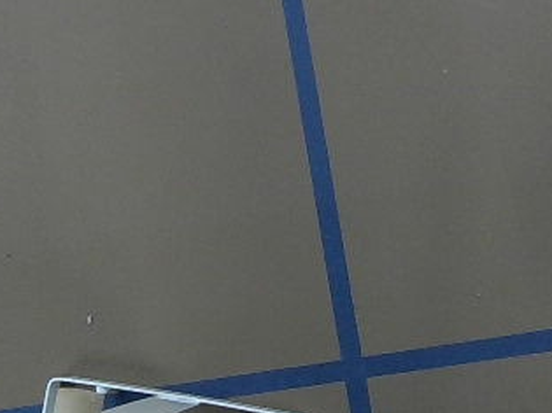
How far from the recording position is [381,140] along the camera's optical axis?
0.403m

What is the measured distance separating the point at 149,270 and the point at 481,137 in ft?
0.571

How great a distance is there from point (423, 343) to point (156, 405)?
0.130 metres

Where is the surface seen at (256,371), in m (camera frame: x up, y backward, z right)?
(-0.080, -0.391, -0.009)

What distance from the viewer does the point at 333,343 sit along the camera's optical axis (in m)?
0.390

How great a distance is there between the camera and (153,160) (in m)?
0.412

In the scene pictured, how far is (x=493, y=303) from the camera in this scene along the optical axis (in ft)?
1.269

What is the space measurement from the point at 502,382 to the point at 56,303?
219 mm

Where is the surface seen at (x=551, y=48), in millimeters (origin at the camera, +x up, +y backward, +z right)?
(76, -403, 132)

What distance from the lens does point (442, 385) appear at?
383mm

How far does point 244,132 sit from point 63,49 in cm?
10.7

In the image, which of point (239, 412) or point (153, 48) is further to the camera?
point (153, 48)

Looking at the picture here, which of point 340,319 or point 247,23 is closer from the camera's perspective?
point 340,319

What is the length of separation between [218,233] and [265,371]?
0.072 metres

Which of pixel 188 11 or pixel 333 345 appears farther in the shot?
pixel 188 11

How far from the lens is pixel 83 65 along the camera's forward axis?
42.3 centimetres

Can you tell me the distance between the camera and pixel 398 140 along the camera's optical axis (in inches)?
15.85

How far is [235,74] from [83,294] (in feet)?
0.446

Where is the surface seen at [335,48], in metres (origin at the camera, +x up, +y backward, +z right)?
(0.079, -0.413, 0.029)

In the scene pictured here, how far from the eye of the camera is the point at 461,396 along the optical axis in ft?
1.251

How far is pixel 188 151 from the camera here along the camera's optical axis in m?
0.411
